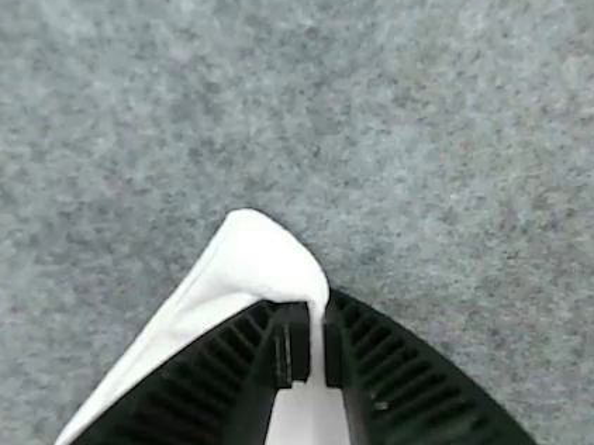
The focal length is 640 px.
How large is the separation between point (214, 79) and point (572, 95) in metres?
0.059

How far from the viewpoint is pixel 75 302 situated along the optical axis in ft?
0.397

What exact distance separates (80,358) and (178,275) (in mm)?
27

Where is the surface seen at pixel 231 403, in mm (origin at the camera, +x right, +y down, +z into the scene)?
(-9, 26, 95)

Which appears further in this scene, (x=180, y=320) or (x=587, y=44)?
(x=180, y=320)

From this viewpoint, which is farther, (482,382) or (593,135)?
(482,382)

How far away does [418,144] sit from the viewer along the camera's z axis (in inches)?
4.20

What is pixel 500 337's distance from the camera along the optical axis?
0.122m

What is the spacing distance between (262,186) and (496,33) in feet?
0.151

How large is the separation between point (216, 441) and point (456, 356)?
5.5 centimetres

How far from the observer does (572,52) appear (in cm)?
10.0

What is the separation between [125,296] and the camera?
0.120 meters

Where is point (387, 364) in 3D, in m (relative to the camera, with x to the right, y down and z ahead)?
(0.014, 0.021, 0.099)

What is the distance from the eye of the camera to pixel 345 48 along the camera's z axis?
10.0cm

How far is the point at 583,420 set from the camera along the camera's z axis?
0.430ft

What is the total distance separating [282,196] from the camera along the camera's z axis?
111 mm

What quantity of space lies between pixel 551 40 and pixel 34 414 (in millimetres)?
118

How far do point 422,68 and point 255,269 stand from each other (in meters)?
0.045

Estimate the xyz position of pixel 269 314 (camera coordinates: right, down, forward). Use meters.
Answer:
(-0.005, 0.016, 0.114)

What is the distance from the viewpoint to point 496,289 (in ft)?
0.388

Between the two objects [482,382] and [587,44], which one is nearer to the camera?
[587,44]
